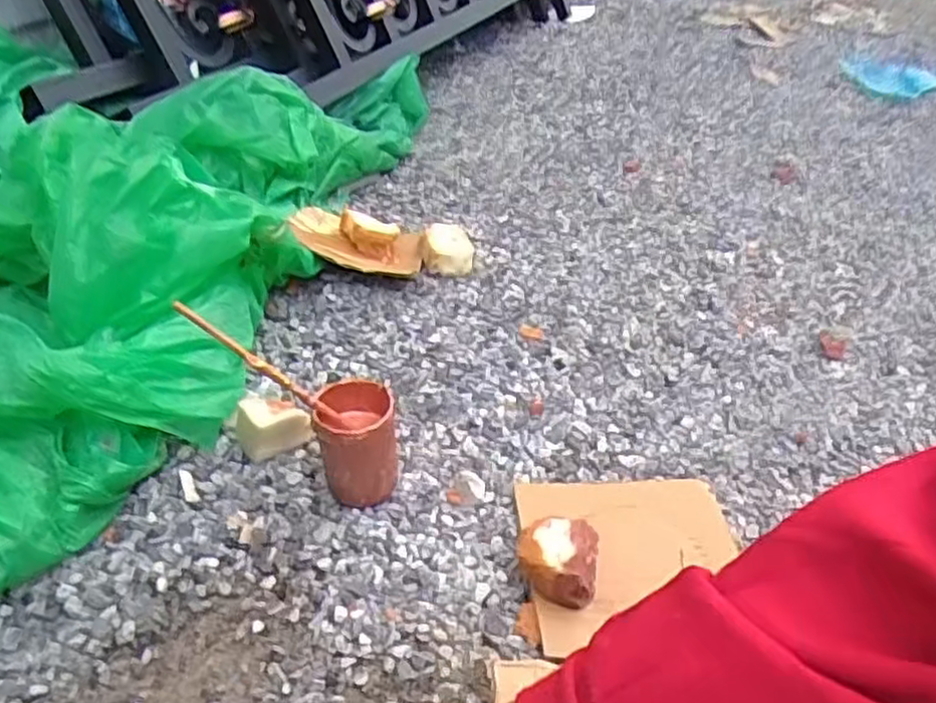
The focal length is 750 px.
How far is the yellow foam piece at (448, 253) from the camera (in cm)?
79.1
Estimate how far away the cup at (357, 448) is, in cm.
54.2
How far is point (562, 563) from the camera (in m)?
0.484
